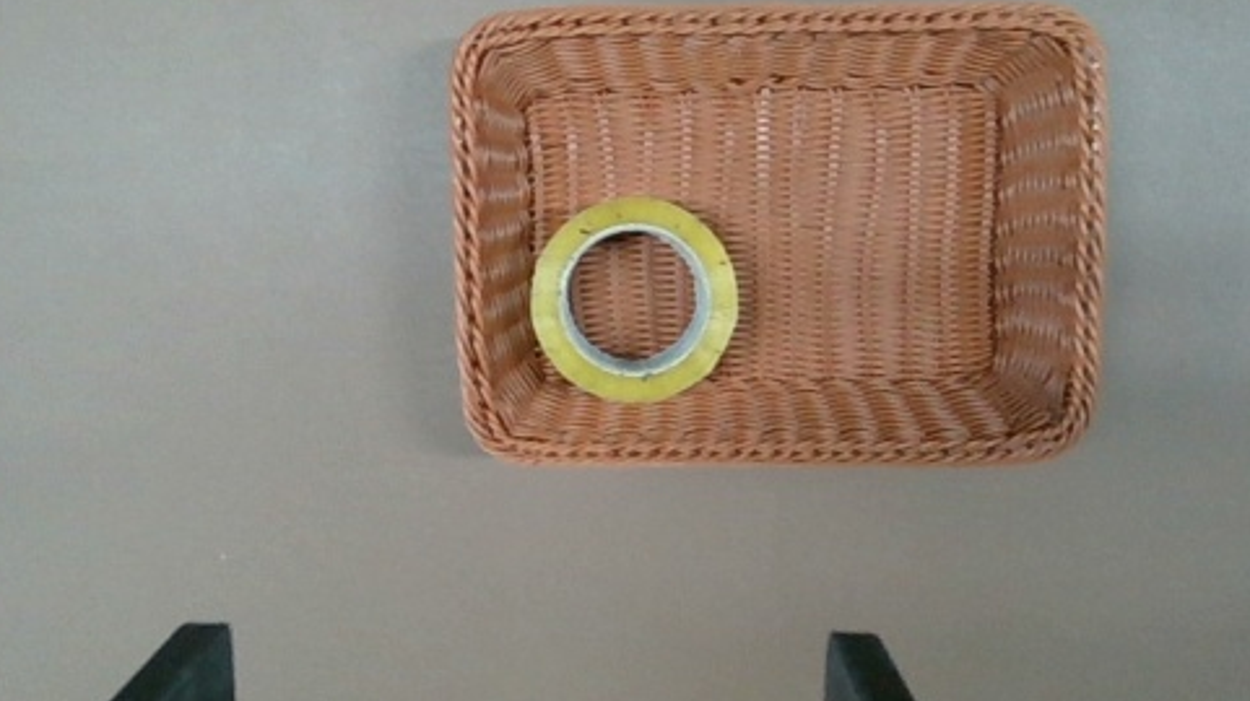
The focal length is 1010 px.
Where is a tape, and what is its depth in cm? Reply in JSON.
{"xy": [635, 380], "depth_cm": 57.3}
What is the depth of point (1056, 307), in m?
0.549
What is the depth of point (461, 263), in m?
0.540
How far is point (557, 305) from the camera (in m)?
0.558
